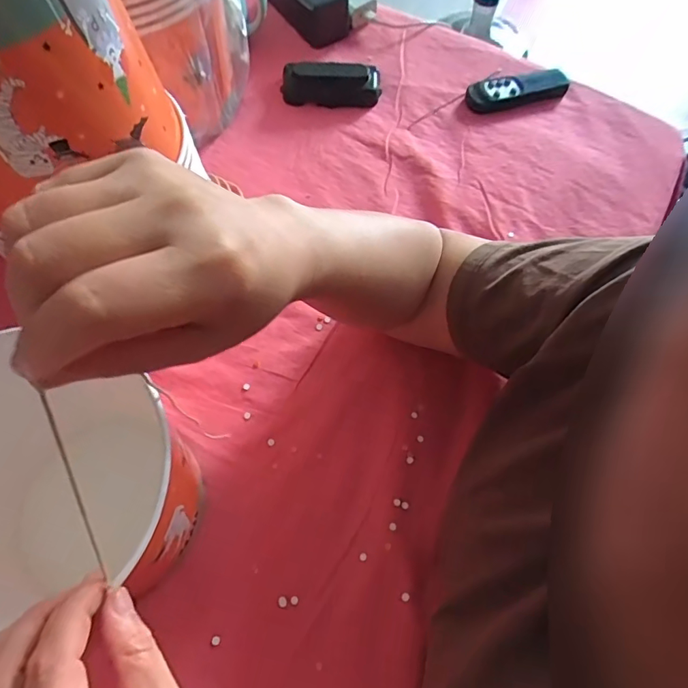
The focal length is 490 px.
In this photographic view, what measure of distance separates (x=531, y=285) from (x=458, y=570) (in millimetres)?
178

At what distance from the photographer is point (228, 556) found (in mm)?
354

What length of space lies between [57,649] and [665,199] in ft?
1.981

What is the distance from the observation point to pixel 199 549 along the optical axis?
35.5 centimetres

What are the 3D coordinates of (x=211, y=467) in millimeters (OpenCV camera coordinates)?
(-103, 96, 379)

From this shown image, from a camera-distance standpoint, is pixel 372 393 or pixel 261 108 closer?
pixel 372 393

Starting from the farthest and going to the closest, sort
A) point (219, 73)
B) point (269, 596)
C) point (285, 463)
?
point (219, 73), point (285, 463), point (269, 596)

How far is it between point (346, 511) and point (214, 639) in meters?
0.122

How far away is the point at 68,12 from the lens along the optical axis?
9.10 inches

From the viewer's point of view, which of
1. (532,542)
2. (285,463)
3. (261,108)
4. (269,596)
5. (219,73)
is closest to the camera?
(532,542)

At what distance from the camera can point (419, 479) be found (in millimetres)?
368

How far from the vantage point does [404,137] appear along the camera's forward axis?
526mm

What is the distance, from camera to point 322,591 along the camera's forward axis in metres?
0.343

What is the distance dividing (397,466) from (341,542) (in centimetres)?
6.9

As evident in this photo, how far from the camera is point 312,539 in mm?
358

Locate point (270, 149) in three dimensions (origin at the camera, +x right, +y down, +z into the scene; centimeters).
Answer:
(-7.8, -20.8, 52.3)

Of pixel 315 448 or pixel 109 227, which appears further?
pixel 315 448

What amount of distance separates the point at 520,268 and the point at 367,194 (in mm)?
230

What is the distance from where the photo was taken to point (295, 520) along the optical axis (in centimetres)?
36.4

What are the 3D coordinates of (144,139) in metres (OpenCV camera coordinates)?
(-0.121, -0.124, 0.296)

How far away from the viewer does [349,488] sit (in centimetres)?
36.9

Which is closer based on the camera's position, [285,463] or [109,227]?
[109,227]

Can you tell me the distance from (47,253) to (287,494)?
0.908 feet
